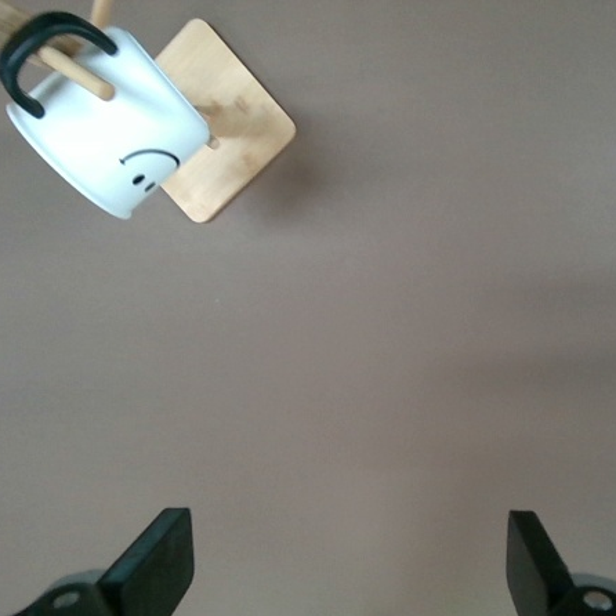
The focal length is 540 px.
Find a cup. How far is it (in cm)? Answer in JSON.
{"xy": [120, 145], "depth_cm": 33.3}
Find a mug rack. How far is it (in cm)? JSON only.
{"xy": [252, 130], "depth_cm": 59.4}
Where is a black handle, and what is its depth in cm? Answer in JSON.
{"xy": [46, 26], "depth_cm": 28.7}
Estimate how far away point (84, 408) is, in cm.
67.9
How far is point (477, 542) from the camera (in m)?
0.683
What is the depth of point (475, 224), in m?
0.609
